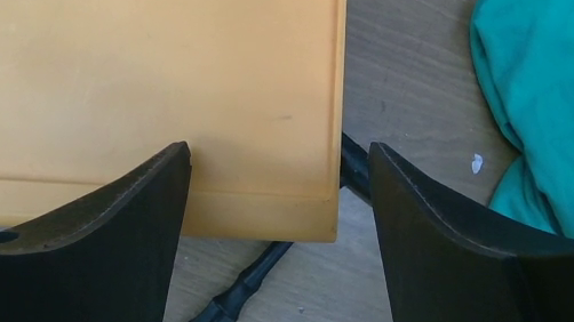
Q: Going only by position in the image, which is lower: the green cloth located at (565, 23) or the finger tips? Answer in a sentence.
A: In the image, the finger tips appear lower than the green cloth located at (565, 23).
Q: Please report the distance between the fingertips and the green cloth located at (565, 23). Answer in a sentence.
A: From the fingertips, the distance to the green cloth comes to 9.1 in.
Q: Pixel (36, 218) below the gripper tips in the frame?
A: Yes.
